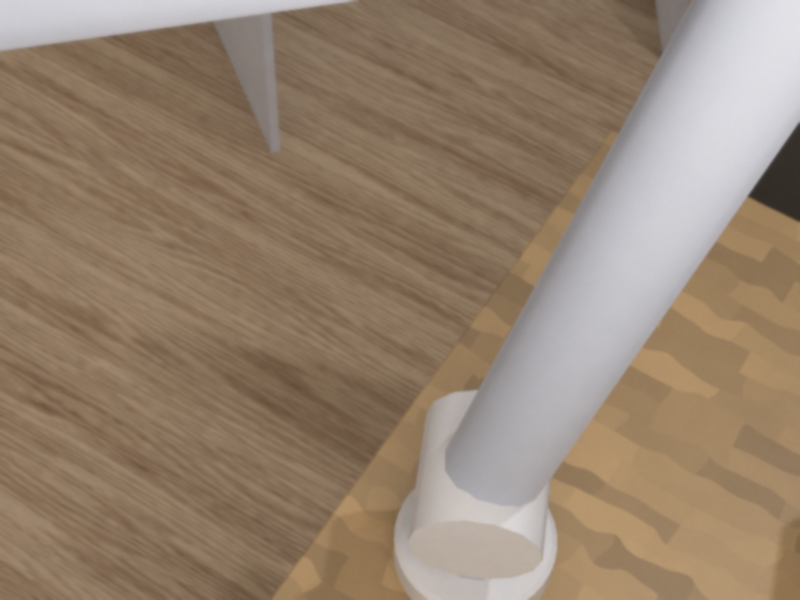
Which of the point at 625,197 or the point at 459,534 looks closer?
the point at 625,197

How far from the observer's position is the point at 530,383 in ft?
3.12

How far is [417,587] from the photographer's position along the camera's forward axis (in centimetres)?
118.1

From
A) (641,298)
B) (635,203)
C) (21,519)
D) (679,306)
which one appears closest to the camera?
(635,203)

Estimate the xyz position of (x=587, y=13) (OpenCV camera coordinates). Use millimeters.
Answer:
(316, -482, 2764)

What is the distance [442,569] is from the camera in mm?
1138

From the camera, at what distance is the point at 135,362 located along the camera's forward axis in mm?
2381

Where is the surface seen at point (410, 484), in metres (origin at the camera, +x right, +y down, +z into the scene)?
(0.008, 0.142, 1.261)

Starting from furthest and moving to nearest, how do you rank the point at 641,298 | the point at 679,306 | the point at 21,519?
1. the point at 21,519
2. the point at 679,306
3. the point at 641,298

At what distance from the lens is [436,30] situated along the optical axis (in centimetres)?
273.7

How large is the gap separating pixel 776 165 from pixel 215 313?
99.9cm

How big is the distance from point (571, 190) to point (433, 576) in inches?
15.53

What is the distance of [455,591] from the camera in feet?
3.86

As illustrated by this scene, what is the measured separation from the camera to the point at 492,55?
271.0 cm

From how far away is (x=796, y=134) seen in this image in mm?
1647

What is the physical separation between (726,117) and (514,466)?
1.191ft

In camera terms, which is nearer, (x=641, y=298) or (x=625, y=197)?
(x=625, y=197)

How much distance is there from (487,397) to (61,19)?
1.308 ft

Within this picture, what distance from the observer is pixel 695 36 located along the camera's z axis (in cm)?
71.1

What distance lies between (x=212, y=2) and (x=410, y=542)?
1.685 feet

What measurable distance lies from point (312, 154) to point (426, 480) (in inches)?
60.41

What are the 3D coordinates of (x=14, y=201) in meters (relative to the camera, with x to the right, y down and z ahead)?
(-0.594, -0.152, 2.531)
